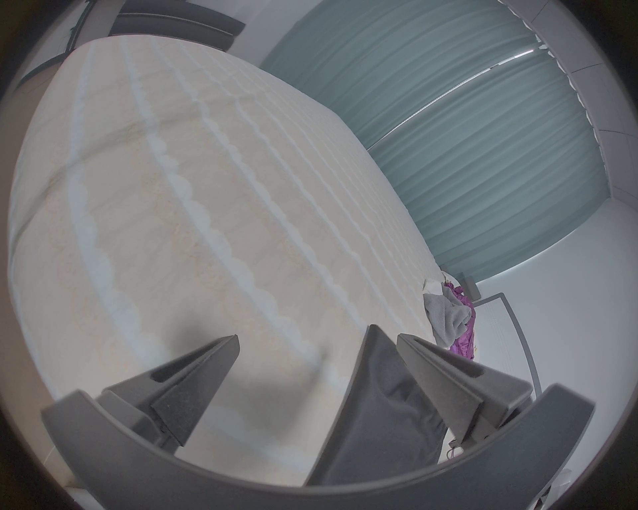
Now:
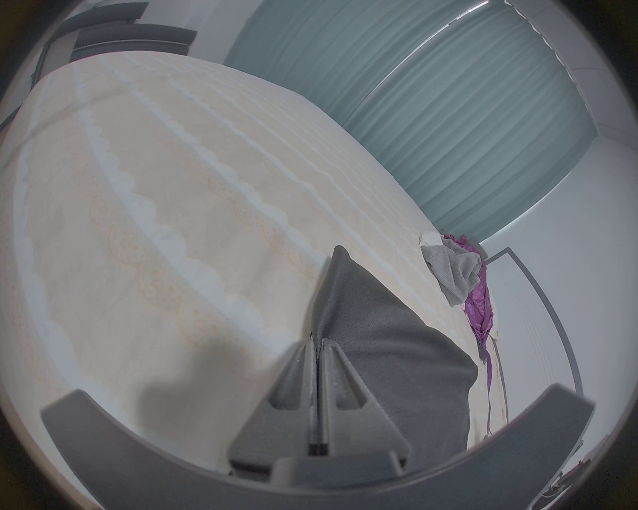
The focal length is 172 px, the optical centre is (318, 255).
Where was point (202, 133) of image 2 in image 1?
[284, 202]
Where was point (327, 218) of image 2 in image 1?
[367, 288]
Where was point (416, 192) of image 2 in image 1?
[426, 225]
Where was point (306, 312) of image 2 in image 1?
[356, 364]
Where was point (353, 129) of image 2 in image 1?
[378, 154]
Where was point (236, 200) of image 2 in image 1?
[319, 284]
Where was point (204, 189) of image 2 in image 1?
[300, 276]
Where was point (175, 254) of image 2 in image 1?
[295, 336]
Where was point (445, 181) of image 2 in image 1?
[455, 219]
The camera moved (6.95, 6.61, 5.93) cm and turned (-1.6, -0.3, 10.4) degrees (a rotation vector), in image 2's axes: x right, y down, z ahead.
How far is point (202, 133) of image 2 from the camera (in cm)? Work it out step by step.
Match in image 1: (284, 202)
Lens distortion: too large to triangulate
Depth by eye ~ 13.2 cm
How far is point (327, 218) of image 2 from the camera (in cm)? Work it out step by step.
Match in image 1: (367, 288)
Lens distortion: small
Corrected for the turn = (367, 288) rotated by (1.6, 0.3, -10.4) degrees = (372, 274)
Parallax in y = 274 - 218 = 56 px
Pixels from centre = 274 - 255 = 19 px
Depth = (focal length * move down - pixels from centre * move ahead) / parallax = (172 * 6.61 - 19 * 5.93) / 56 = (1136.92 - 112.67) / 56 = 1024.25 / 56 = 18.3 cm
